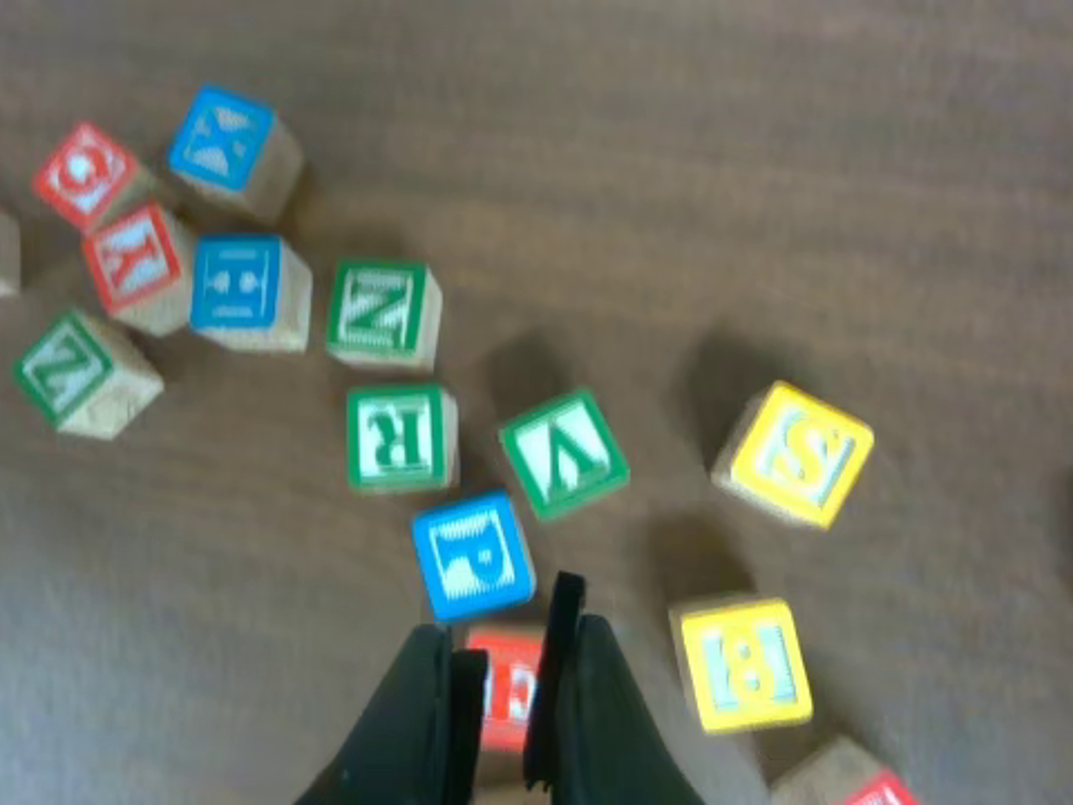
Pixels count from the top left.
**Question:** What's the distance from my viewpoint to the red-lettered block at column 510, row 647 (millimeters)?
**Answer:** 210 millimeters

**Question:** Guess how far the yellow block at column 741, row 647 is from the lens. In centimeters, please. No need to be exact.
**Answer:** 20 centimeters

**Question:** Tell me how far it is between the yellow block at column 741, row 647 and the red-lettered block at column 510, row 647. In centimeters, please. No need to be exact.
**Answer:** 6 centimeters

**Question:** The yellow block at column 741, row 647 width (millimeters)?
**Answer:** 31 millimeters

